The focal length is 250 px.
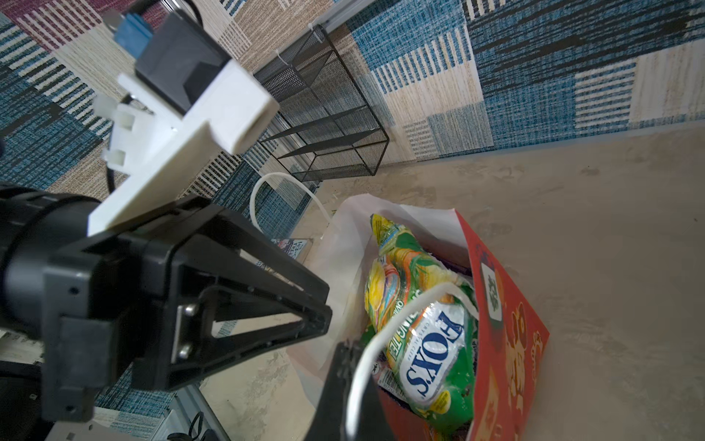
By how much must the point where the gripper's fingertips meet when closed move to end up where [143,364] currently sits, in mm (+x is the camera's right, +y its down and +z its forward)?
(-85, 7, 10)

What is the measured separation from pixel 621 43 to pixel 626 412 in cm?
46.5

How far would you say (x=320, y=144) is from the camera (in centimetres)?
77.4

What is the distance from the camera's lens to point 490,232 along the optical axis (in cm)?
45.1

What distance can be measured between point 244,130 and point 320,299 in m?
0.100

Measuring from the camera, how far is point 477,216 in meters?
0.486

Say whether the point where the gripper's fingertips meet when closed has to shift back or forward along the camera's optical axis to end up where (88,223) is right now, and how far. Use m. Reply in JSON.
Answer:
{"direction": "forward", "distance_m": 0.022}

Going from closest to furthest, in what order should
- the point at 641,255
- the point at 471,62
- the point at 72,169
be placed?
1. the point at 641,255
2. the point at 471,62
3. the point at 72,169

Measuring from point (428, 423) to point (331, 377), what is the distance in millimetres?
199

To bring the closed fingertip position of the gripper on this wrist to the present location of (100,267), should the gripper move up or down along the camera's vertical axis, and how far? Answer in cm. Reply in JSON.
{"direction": "up", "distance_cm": 3.4}

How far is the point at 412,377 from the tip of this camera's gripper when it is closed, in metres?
0.143

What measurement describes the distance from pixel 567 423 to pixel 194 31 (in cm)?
44.7

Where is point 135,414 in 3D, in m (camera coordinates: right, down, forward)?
(-0.540, 0.467, 0.627)

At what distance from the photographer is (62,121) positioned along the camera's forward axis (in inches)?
20.81

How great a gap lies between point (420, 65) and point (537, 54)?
0.203 metres

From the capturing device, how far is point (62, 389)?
8.6cm

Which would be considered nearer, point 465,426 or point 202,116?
point 202,116

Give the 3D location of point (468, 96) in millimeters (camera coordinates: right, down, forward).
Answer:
(256, -242, 528)

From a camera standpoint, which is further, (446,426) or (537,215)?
(537,215)

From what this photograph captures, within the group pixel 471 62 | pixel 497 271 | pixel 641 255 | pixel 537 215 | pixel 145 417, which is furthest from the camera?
pixel 145 417

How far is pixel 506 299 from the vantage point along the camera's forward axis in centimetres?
19.5

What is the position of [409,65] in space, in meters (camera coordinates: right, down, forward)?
(0.131, -0.307, 0.535)

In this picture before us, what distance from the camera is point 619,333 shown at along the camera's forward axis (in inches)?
11.35

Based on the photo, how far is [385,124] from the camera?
681mm

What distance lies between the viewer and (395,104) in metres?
0.621

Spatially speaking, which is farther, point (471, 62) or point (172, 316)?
point (471, 62)

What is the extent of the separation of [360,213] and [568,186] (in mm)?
385
